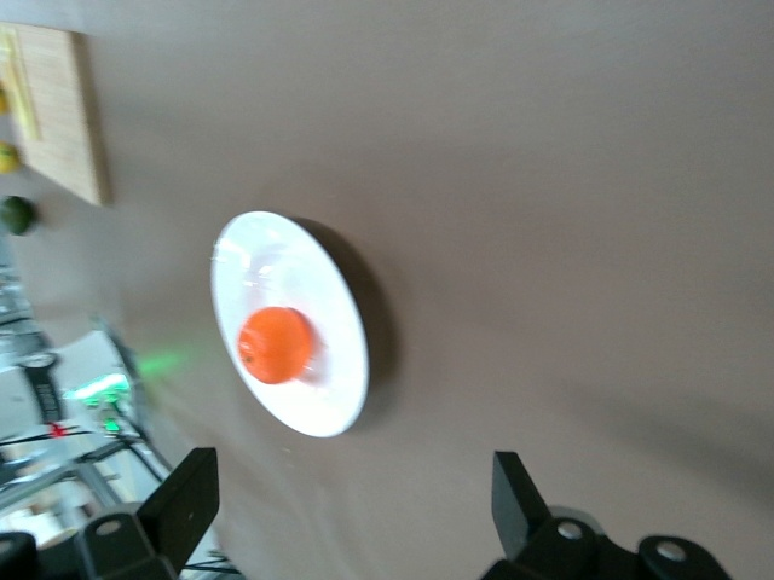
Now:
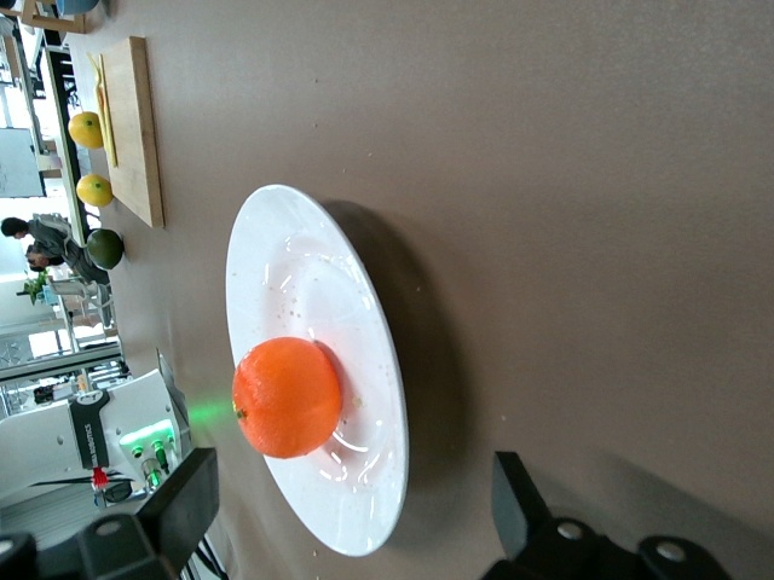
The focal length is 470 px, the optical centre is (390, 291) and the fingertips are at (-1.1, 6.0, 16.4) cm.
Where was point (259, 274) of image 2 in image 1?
[243, 263]
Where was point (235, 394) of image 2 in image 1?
[238, 346]
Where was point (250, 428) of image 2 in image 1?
[255, 367]
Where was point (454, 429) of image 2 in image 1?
[388, 357]
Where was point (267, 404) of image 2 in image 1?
[269, 351]
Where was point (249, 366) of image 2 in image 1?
[251, 328]
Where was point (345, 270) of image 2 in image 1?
[315, 264]
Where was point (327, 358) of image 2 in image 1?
[301, 319]
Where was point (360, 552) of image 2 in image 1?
[334, 431]
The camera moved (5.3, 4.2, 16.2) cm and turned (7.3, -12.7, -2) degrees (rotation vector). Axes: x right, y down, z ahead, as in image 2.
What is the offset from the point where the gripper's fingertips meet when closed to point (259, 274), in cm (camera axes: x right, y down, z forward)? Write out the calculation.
Same point in image 1: (243, 263)
Lens distortion: small
With the camera's turn undone = (243, 263) rotated by (-7.3, 12.7, 2) degrees = (352, 320)
Disparity in x = 352 − 259 = 93 px
Pixels from centre = 352 − 390 = -38 px
Depth = (focal length × move right − pixels from centre × move ahead) ÷ disparity = (470 × 5.3 − (-38) × 16.2) ÷ 93 = (2491 − (-615.6)) ÷ 93 = 3106.6 ÷ 93 = 33.4 cm
Right of the camera = (x − centre x) × depth ÷ focal length = (259 − 390) × 33.4 ÷ 470 = -9.3 cm
Down from the camera = (y − centre y) × depth ÷ focal length = (274 − 291) × 33.4 ÷ 470 = -1.2 cm
From the fingertips = (right, down, depth) − fingertips = (-9.3, -1.2, 33.4) − (-1.1, 6.0, 16.4) = (-8.2, -7.2, 17.0) cm
Between the fingers? no
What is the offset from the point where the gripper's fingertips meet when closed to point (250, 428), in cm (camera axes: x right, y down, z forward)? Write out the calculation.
Same point in image 1: (255, 367)
Lens distortion: small
With the camera's turn undone = (255, 367) rotated by (-7.3, 12.7, 2) degrees = (357, 423)
Disparity in x = 357 − 250 = 107 px
Pixels from centre = 357 − 390 = -33 px
Depth = (focal length × move right − pixels from centre × move ahead) ÷ disparity = (470 × 5.3 − (-33) × 16.2) ÷ 107 = (2491 − (-534.6)) ÷ 107 = 3025.6 ÷ 107 = 28.3 cm
Right of the camera = (x − centre x) × depth ÷ focal length = (250 − 390) × 28.3 ÷ 470 = -8.4 cm
Down from the camera = (y − centre y) × depth ÷ focal length = (428 − 291) × 28.3 ÷ 470 = 8.2 cm
From the fingertips = (right, down, depth) − fingertips = (-8.4, 8.2, 28.3) − (-1.1, 6.0, 16.4) = (-7.3, 2.2, 11.9) cm
Between the fingers? no
